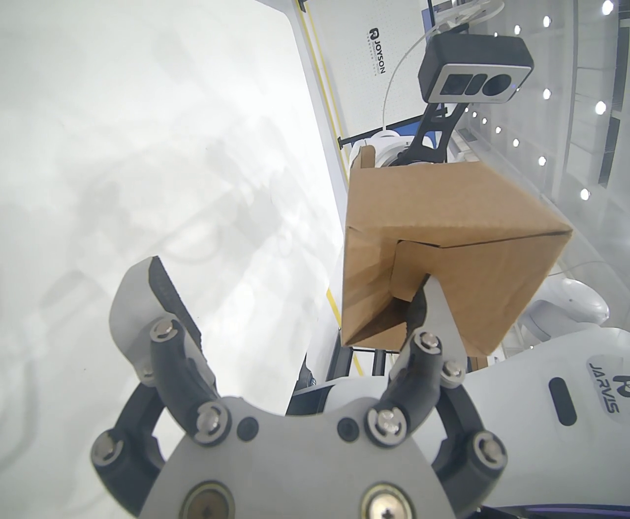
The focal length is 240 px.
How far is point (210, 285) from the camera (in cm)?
26.8
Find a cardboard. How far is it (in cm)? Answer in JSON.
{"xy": [456, 222], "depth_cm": 9.0}
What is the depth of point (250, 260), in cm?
33.9
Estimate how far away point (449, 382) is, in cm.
7.4
